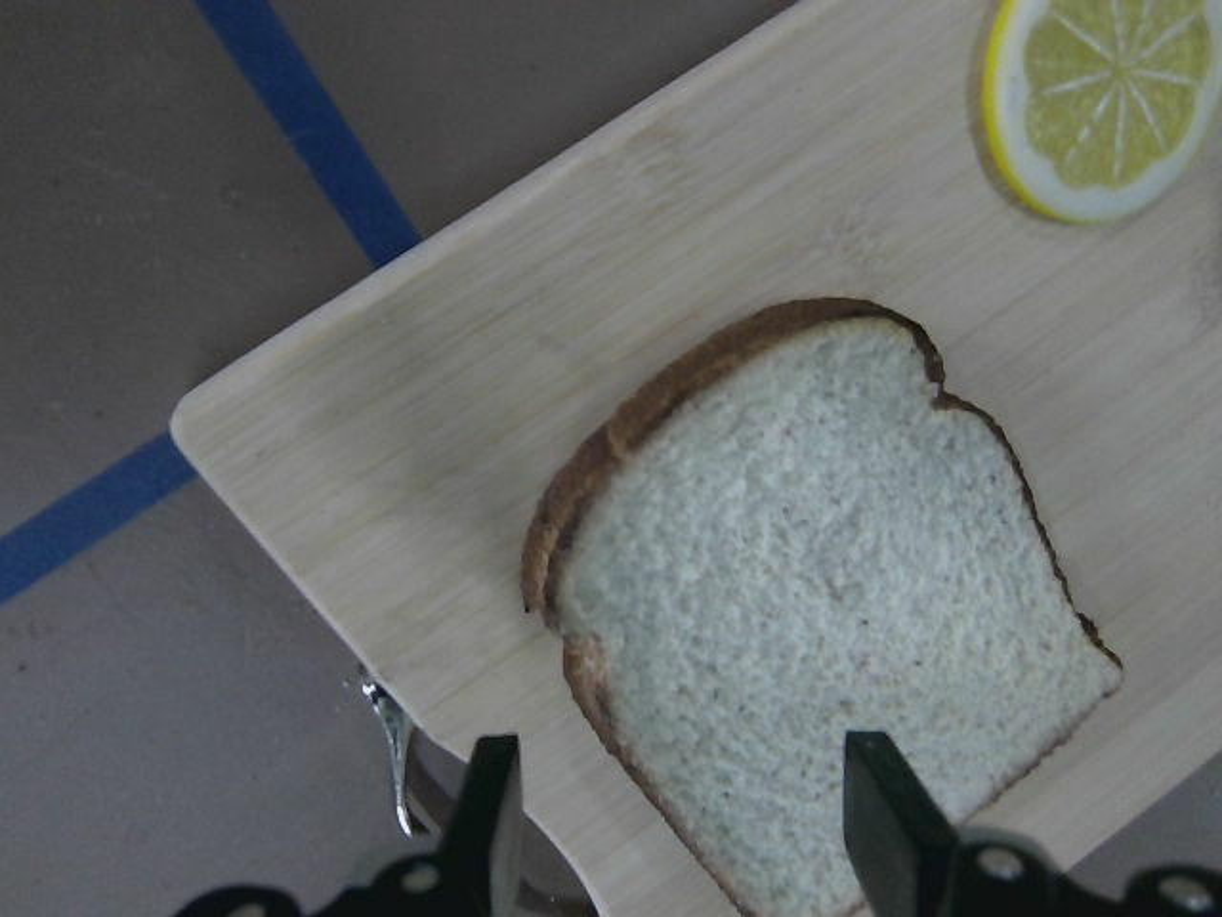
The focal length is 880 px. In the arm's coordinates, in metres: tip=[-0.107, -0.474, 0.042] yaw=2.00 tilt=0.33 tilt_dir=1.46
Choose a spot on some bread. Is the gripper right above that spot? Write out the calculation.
Bread: pixel (791, 553)
Going straight down, the gripper lands at: (647, 728)
Gap right in the image ≈ 0.029 m
Gap up in the image ≈ 0.034 m
Image right, in the arm's axes = (cos(yaw), sin(yaw)) = (cos(2.00), sin(2.00)) = (-0.416, 0.909)
Image up, in the arm's axes = (-sin(yaw), cos(yaw)) = (-0.909, -0.416)
Move = gap right × image right + gap up × image up = 0.029 × (-0.416, 0.909) + 0.034 × (-0.909, -0.416) = (-0.043, 0.012) m
Goal = tip + move = (-0.107, -0.474) + (-0.043, 0.012) = (-0.150, -0.462) m
Length of the move = √((-0.043)² + 0.012²) = 0.045 m
Lined up (within 0.02 m)? 0.045 ≥ 0.02, so no
